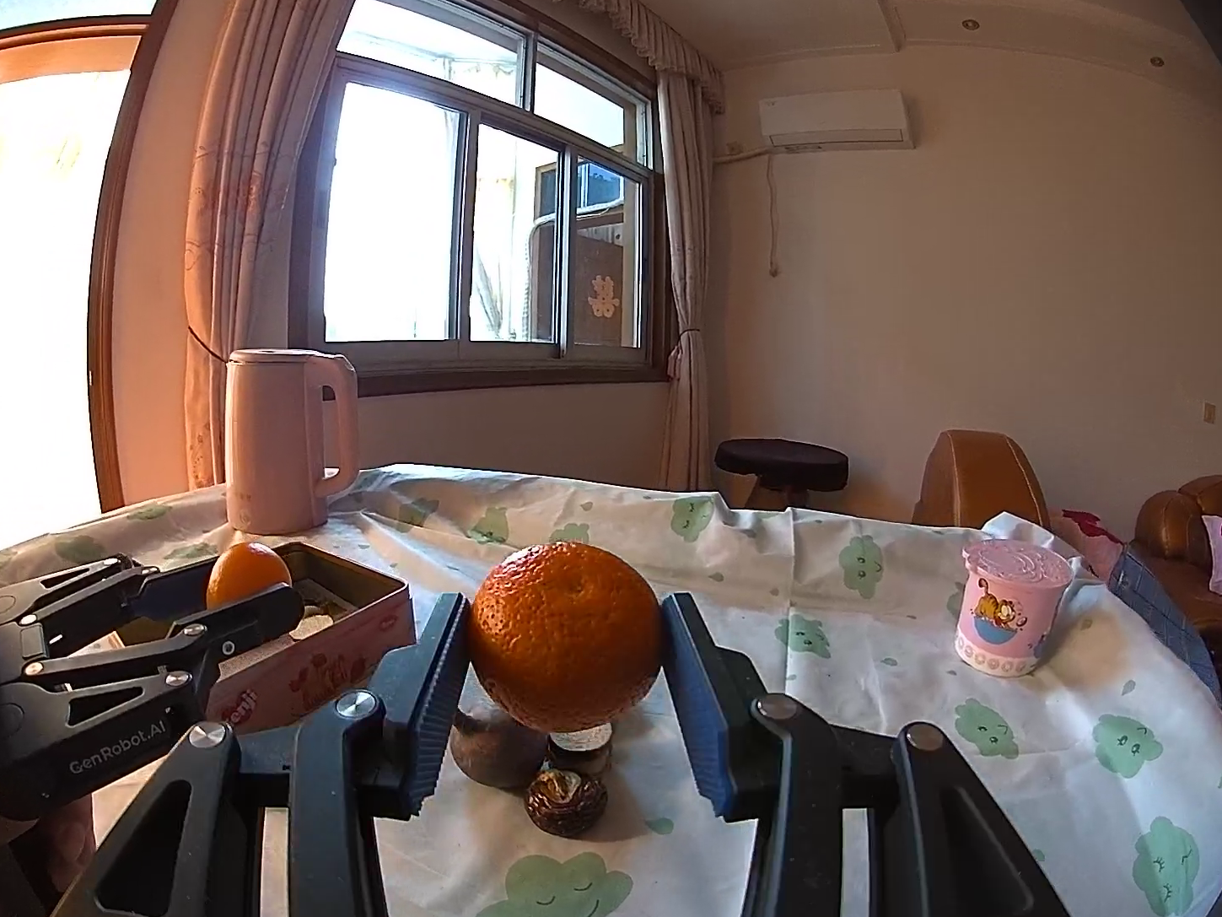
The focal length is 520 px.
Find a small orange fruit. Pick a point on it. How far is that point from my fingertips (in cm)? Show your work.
Where the fingertips would meet: at (565, 613), depth ≈ 12.9 cm
Small orange fruit: at (567, 629), depth ≈ 10.1 cm
Ahead = object depth - fingertip depth = 10.1 - 12.9 = -2.8 cm
Right of the fingertips ≈ 0.0 cm
Down from the fingertips ≈ -0.5 cm
Straight-line distance = √(ahead² + right² + down²) = √((-2.8)² + 0.0² + (-0.5)²) = 2.8 cm
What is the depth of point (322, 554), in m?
0.401
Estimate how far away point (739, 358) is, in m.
2.567
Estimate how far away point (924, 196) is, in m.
1.739
